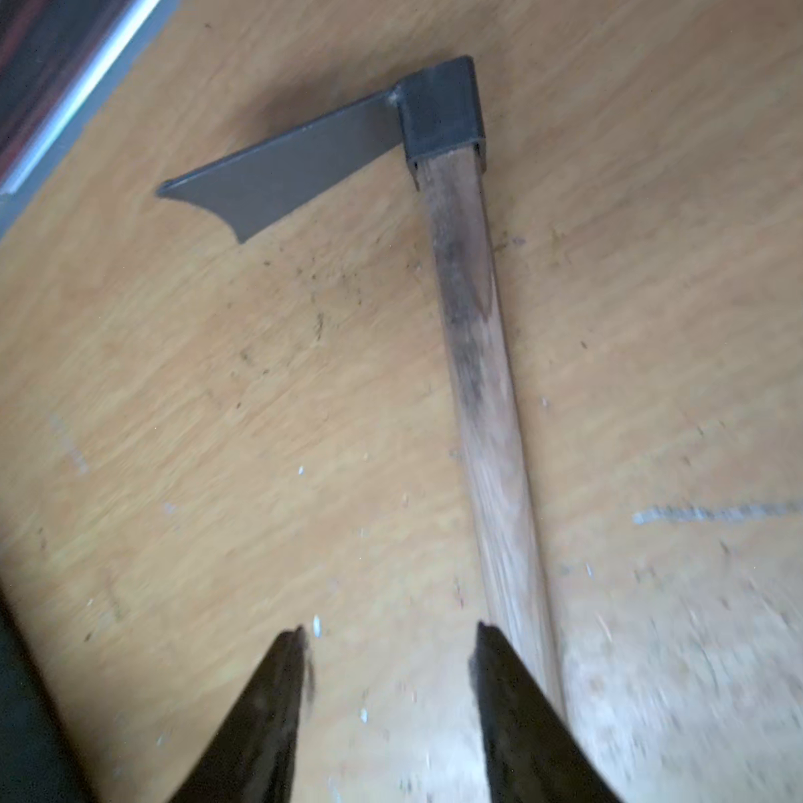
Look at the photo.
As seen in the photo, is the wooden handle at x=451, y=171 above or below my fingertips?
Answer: In the photo, the wooden handle at x=451, y=171 is above the fingertips.
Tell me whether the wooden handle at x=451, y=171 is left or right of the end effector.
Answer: Right, I think.
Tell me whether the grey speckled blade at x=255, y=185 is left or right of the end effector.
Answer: Left, I think.
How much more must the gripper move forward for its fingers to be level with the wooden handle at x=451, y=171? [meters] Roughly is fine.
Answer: Approx. 0.12 m.
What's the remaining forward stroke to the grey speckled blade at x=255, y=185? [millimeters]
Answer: Approx. 150 mm.
